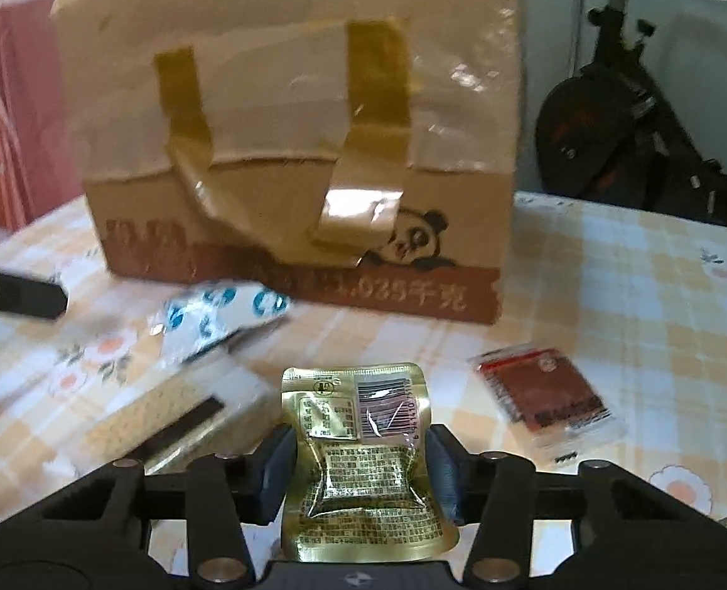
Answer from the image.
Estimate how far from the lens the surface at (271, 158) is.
0.233 m.

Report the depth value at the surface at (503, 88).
0.183 m.

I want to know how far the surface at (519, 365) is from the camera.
0.217 m.

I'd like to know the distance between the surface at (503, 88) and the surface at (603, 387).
0.145 m.

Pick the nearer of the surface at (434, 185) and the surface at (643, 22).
The surface at (434, 185).

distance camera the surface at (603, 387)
0.201 m.

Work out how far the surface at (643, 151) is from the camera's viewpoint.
1.032 m.

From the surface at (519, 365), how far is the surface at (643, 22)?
1.170 m.

